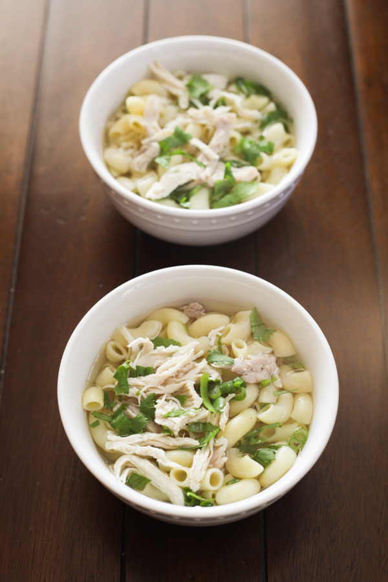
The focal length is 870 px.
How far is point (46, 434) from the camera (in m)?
0.53
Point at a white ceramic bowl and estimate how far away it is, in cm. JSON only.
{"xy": [211, 296], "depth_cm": 51.3}
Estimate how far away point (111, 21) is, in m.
0.68
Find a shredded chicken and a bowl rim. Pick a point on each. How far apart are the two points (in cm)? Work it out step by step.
Shredded chicken: at (149, 441), depth ~ 47.0 cm
Bowl rim: at (162, 505), depth ~ 43.3 cm
Difference across the image ~ 2.7 cm
Depth difference = 47.0 - 43.3 = 3.7 cm
Straight-line distance = sqrt(difference across the image**2 + depth difference**2) = sqrt(2.7**2 + 3.7**2) = 4.6 cm
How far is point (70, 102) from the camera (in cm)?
64.8
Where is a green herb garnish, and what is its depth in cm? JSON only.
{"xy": [237, 194], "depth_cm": 55.1}
